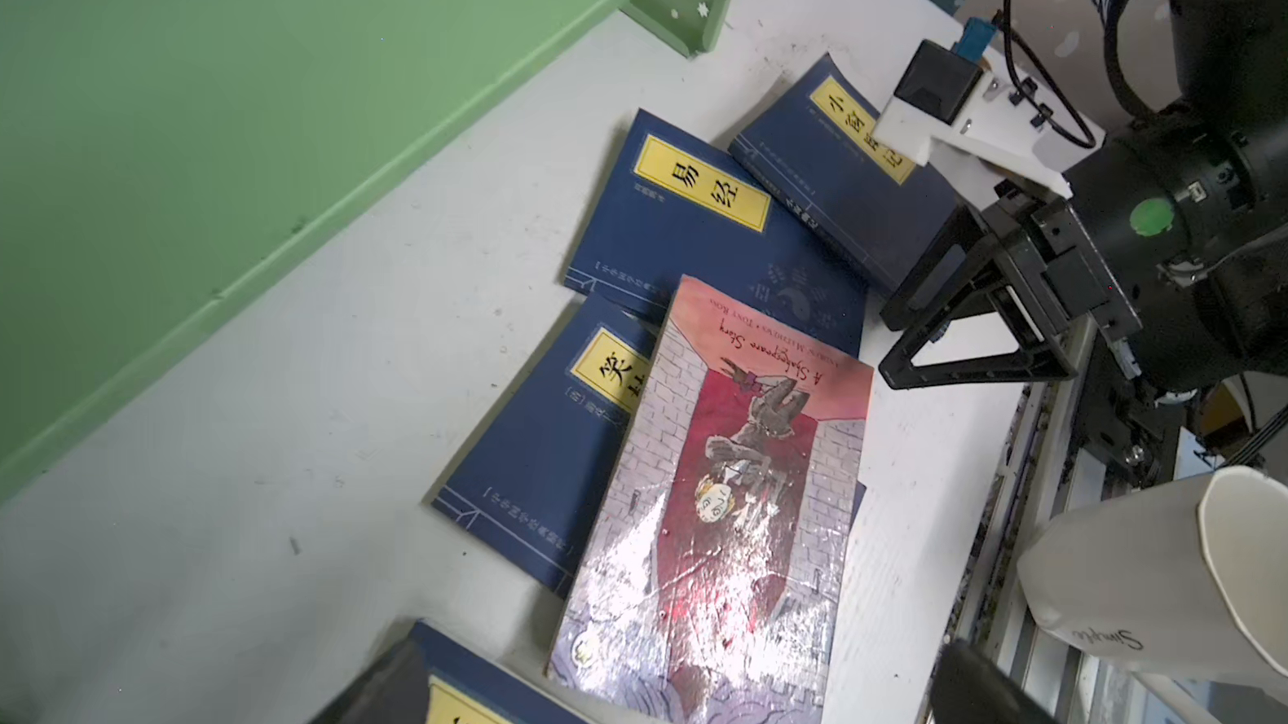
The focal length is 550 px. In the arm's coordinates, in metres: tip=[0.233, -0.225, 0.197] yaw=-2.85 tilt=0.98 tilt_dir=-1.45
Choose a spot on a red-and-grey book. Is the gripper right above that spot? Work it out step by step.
Red-and-grey book: at (694, 637)
Going straight down, the gripper lands at: (580, 670)
Error right in the picture ≈ 0.052 m
Error up in the picture ≈ 0.012 m
Picture right, in the arm's axes = (cos(yaw), sin(yaw)) = (cos(-2.85), sin(-2.85)) = (-0.958, -0.287)
Picture up, in the arm's axes = (-sin(yaw), cos(yaw)) = (0.287, -0.958)
Move = error right · picture right + error up · picture up = 0.052 · (-0.958, -0.287) + 0.012 · (0.287, -0.958) = (-0.046, -0.026) m
Target = tip + move = (0.233, -0.225) + (-0.046, -0.026) = (0.187, -0.251) m
Distance to move = √((-0.046)² + (-0.026)²) = 0.053 m
Lined up (within 0.02 m)? 0.053 ≥ 0.02, so no
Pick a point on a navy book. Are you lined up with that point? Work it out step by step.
Navy book: at (684, 212)
Going straight down, the gripper lands at: (580, 670)
Error right in the picture ≈ 0.049 m
Error up in the picture ≈ 0.240 m
Picture right, in the arm's axes = (cos(yaw), sin(yaw)) = (cos(-2.85), sin(-2.85)) = (-0.958, -0.287)
Picture up, in the arm's axes = (-sin(yaw), cos(yaw)) = (0.287, -0.958)
Move = error right · picture right + error up · picture up = 0.049 · (-0.958, -0.287) + 0.240 · (0.287, -0.958) = (0.022, -0.244) m
Target = tip + move = (0.233, -0.225) + (0.022, -0.244) = (0.255, -0.469) m
Distance to move = √(0.022² + (-0.244)²) = 0.245 m
Lined up (within 0.02 m)? 0.245 ≥ 0.02, so no
